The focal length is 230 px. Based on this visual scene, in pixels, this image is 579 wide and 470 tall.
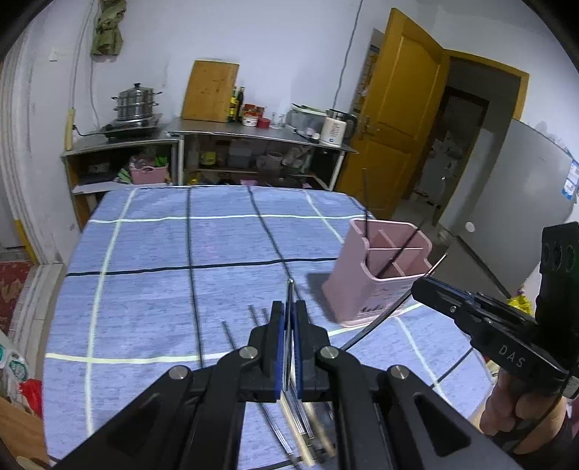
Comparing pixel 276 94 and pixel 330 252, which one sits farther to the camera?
pixel 276 94

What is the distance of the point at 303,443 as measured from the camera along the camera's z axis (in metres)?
0.17

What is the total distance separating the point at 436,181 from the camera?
3.33 meters

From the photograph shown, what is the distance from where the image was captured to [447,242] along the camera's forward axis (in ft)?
7.68

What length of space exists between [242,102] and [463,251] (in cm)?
166.1

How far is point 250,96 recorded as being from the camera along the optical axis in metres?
1.38

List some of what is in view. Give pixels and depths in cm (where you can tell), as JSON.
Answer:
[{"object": "yellow door", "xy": [398, 117], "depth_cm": 145.0}, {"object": "kitchen counter", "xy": [253, 131], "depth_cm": 123.8}, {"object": "thin metal chopstick", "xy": [289, 290]}]

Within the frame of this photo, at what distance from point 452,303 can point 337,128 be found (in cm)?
137.2

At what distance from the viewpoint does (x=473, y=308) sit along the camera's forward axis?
0.10m

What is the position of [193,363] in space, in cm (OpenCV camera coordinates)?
(-11.7, 15.6, 22.8)

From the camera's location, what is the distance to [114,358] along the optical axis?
0.19 meters

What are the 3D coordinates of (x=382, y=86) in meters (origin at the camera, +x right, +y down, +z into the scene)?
(0.652, -1.059, 1.259)

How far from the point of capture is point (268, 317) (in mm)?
314

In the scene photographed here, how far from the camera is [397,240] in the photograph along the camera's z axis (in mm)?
374

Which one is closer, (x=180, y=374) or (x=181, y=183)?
(x=180, y=374)

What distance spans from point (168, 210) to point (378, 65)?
1.58 meters

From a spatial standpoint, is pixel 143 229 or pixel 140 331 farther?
pixel 143 229

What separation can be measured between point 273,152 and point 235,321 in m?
1.53
